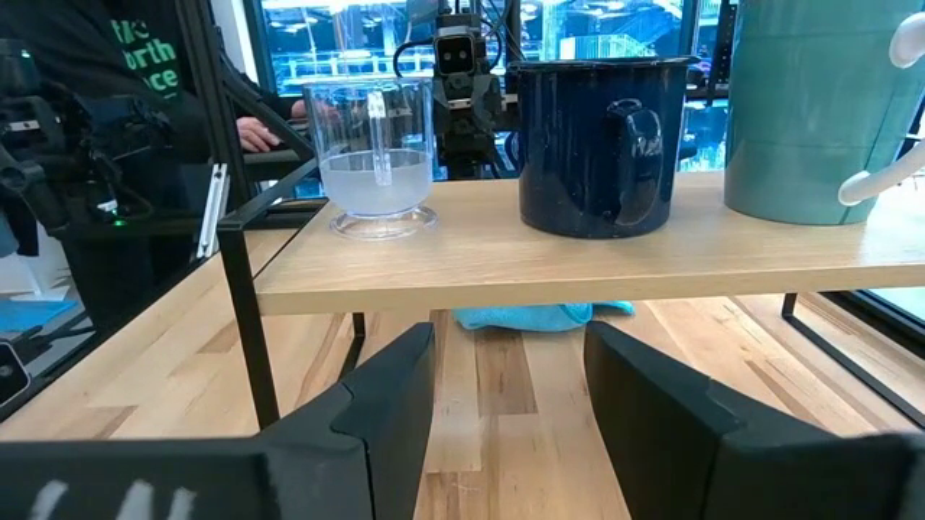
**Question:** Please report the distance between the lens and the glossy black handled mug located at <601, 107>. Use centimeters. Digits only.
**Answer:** 22.0

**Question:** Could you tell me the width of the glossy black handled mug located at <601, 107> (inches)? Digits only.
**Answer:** 3.3

